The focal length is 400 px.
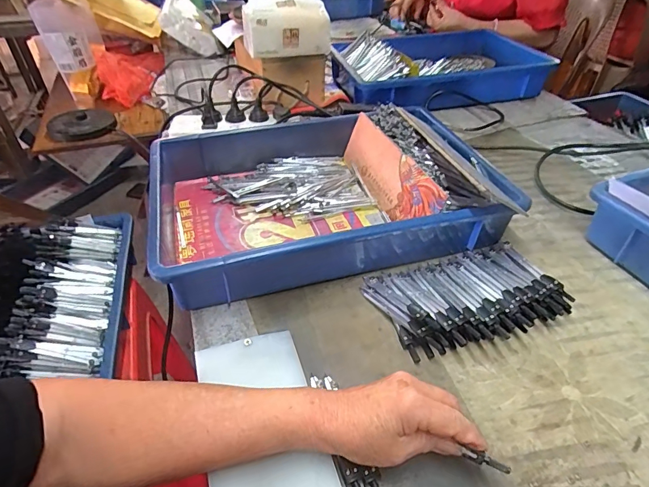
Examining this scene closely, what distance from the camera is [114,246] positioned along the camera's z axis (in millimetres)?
665

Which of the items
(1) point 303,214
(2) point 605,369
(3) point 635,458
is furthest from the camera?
(1) point 303,214

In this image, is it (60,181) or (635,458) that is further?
(60,181)

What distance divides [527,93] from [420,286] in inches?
23.66

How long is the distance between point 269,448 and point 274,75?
2.232 ft

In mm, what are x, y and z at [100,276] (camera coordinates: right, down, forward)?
(-341, 50, 614)

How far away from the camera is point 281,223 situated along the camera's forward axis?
0.54m

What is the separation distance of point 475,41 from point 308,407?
96.3 centimetres

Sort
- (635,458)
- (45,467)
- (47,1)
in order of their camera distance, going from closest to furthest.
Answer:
(45,467)
(635,458)
(47,1)

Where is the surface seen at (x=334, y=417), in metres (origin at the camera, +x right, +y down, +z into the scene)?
(0.007, 0.125, 0.292)

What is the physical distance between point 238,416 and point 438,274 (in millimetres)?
269

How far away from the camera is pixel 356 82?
0.76 metres

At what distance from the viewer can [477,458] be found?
302mm

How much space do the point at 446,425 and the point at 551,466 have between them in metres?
0.11

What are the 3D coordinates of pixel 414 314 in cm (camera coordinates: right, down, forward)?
(9.1, 7.2, 40.9)

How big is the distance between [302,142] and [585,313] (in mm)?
440

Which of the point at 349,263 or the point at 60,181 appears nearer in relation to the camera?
the point at 349,263

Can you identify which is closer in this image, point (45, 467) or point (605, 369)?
point (45, 467)

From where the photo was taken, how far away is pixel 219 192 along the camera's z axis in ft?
1.88

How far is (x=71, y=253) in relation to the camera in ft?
2.03

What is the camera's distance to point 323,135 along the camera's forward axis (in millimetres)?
635

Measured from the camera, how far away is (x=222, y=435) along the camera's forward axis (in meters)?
0.28

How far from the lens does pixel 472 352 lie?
1.318ft
